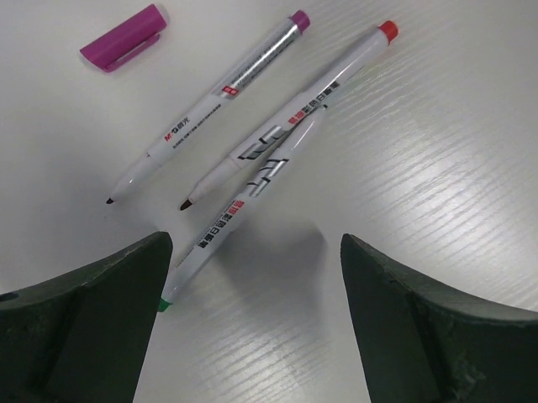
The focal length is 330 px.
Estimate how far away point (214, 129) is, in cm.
16.3
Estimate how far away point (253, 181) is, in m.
0.16
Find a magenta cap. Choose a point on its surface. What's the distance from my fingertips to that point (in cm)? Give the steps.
Where the fingertips would meet: pixel (270, 245), depth ≈ 14.9 cm
Magenta cap: pixel (122, 44), depth ≈ 15.4 cm
Forward = object depth − fingertip depth = 15.4 − 14.9 = 0.5 cm
Right of the fingertips ≈ -7.0 cm
Down from the fingertips ≈ -9.5 cm
Total distance = √(forward² + right² + down²) = √(0.5² + (-7.0)² + (-9.5)²) = 11.8 cm
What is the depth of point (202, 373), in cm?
16.8
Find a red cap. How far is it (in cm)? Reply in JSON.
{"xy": [387, 27], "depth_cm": 15.4}
